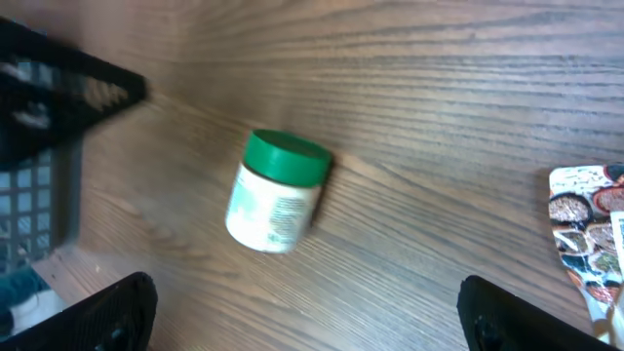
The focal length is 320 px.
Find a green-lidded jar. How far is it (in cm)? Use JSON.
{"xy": [287, 161], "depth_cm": 22.4}
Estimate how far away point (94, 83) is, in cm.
16.8
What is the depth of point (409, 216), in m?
0.24
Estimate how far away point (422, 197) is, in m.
0.24
